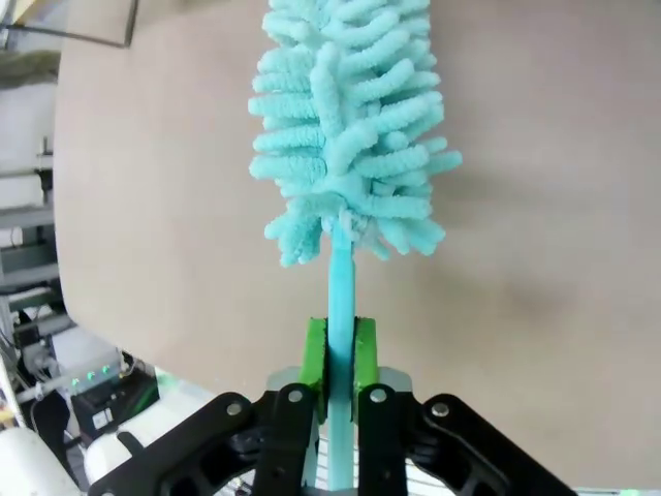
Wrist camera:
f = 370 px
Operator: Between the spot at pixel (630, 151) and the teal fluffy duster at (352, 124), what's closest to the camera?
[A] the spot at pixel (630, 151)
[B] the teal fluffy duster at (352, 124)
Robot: B
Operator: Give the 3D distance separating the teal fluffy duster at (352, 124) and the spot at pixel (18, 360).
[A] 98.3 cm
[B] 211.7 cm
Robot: B
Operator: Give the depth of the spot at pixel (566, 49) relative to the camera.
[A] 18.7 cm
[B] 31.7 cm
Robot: A
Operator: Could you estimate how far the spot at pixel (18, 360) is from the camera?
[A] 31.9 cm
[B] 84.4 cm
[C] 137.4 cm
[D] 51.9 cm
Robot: C
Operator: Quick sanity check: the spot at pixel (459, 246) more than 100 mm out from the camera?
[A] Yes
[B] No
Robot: A
